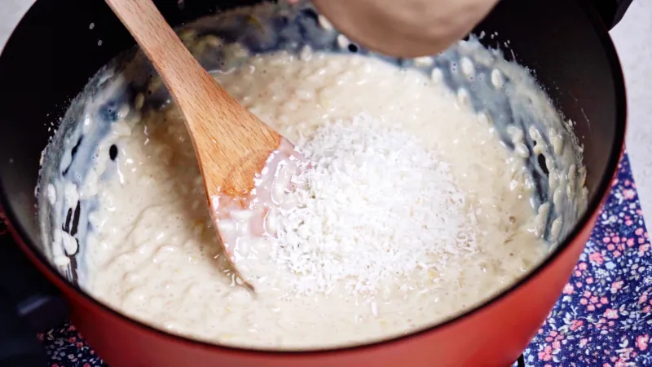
For this image, is the camera closer to the surface at (100, 81) or not, when compared with the surface at (2, 89)? (yes/no)
no
The shredded coconut at (368, 209) is less than 20 centimeters from camera, true? (yes/no)
no
Would you say the surface at (71, 187) lies more than 90 centimeters from where the camera is? (yes/no)
no
How distant is the surface at (227, 308) from the shredded coconut at (368, 209) (centimetres)? Leave out the unit.
6.8
How far away from the viewer does the surface at (227, 308) sit (centimetres)? Leave out the unit.
41.1
